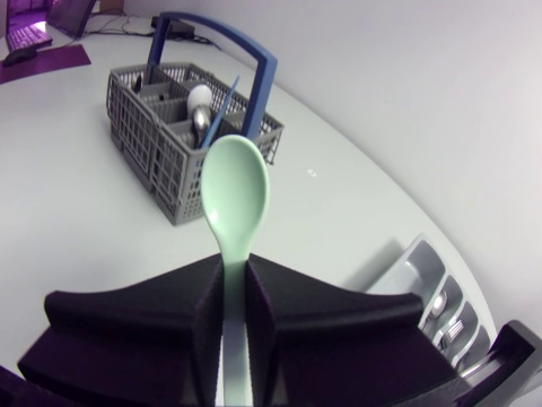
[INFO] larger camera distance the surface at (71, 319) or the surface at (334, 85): The surface at (334, 85).
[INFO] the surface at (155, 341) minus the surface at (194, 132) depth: -23.7 cm.
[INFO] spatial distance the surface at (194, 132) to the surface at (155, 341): 26.8 cm.
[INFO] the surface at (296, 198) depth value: 42.4 cm.
